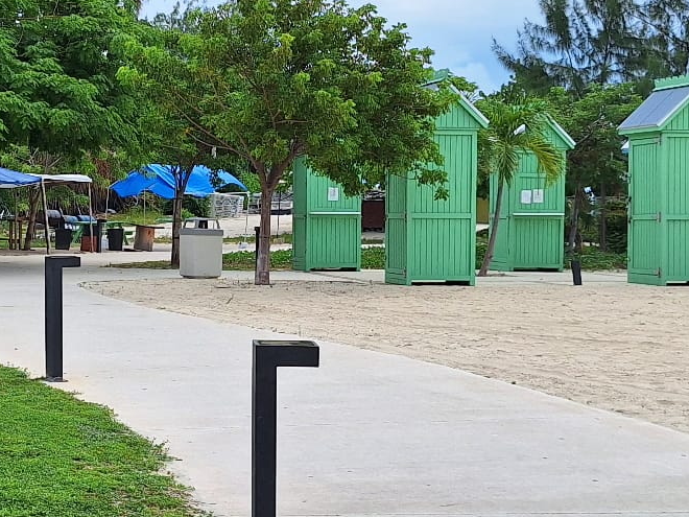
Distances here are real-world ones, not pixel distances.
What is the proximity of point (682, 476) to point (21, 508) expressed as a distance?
3.33 metres

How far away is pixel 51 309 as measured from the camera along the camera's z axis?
9544 millimetres

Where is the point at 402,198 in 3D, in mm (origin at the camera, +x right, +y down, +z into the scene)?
(915, -1004, 22914)

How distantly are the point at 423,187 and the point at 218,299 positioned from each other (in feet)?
19.6

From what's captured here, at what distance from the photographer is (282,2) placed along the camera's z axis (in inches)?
809

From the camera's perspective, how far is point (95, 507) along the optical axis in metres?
5.62

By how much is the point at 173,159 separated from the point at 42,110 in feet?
10.1

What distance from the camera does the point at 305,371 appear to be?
33.3 feet

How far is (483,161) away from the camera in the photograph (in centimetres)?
2605

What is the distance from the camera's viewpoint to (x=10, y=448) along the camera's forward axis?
6706mm

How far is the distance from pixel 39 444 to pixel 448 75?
1793 cm

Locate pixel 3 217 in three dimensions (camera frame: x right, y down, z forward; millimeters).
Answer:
(-9158, -1093, 34922)

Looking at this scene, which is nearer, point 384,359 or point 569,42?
point 384,359

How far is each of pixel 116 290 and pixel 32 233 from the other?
17.0 m

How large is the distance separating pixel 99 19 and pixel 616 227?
18.3 meters

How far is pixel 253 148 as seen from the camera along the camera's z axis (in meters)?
20.5

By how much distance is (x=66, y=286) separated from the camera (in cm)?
2012

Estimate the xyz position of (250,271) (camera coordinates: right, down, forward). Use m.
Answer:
(-1.91, 0.25, 26.57)

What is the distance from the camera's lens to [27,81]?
2184cm
